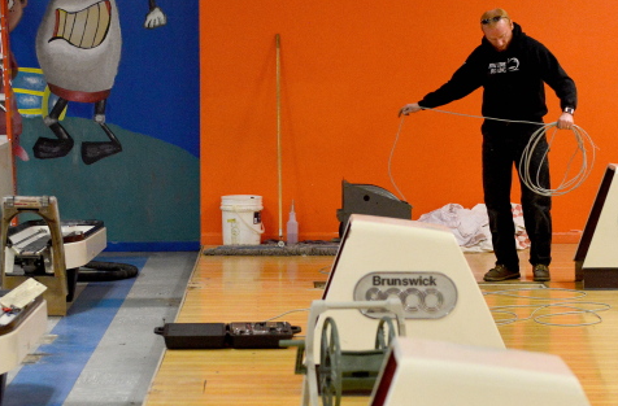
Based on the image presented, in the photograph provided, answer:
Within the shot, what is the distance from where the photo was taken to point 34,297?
15.0 feet

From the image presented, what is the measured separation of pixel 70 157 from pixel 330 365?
4970 mm

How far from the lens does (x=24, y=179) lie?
8.26 meters

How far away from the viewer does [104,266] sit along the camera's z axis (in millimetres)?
7293

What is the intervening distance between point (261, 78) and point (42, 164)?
1.78m

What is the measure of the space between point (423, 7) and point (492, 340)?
156 inches

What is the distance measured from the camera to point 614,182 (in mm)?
6166

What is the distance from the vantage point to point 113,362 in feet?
17.3

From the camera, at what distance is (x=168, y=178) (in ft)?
27.2

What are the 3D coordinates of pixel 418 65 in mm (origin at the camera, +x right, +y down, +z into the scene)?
(755, -947, 7837)

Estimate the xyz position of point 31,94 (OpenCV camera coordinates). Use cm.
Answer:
(-200, -79, 818)

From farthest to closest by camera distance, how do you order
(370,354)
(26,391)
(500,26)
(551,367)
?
(500,26)
(26,391)
(370,354)
(551,367)

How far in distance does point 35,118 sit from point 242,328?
3.74 m

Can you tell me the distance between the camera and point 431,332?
14.1 feet

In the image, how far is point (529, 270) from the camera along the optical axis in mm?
6869

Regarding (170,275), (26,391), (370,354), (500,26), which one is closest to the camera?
(370,354)

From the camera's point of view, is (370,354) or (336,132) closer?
(370,354)

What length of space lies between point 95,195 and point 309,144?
165 centimetres

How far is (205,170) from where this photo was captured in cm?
792

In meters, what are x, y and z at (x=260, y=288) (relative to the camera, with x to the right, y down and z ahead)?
(-0.28, 0.48, 6.40)

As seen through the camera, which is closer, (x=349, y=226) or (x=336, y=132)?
(x=349, y=226)

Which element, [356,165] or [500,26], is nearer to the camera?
[500,26]

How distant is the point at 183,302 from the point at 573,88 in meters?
2.39
